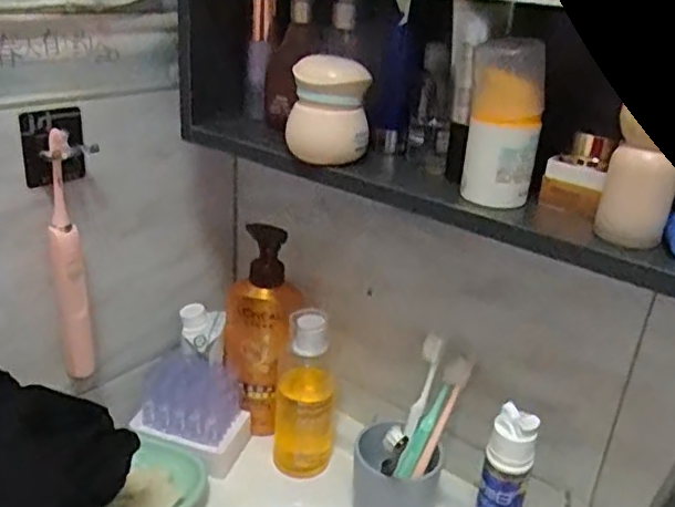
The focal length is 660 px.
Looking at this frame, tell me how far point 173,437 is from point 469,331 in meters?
0.320

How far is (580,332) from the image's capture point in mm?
565

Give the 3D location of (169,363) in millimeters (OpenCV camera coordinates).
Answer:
(-183, 120, 724)

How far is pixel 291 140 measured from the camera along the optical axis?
1.727 ft

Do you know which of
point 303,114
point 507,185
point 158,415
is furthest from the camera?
point 158,415

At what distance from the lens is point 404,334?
0.688 metres

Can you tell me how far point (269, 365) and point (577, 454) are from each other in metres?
0.313

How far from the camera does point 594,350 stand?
56.1cm

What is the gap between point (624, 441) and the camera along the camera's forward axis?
560mm

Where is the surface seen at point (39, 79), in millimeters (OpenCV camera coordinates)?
(-257, -150, 571)

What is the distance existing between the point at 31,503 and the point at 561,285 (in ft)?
1.403

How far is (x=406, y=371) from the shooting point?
2.270 feet

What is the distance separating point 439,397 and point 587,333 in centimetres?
14.6

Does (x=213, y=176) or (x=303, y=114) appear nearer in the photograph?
(x=303, y=114)

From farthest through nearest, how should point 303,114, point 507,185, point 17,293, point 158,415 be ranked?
point 158,415 → point 17,293 → point 303,114 → point 507,185

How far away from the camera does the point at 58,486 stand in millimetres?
433

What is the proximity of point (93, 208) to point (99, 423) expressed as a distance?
0.219 meters

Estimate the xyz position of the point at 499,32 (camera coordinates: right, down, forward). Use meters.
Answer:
(0.110, -0.150, 0.451)

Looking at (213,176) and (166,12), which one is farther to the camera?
(213,176)

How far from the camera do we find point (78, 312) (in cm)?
62.5

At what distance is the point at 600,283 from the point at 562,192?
11.7cm

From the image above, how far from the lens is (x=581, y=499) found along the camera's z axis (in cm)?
60.0

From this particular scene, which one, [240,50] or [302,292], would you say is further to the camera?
[302,292]
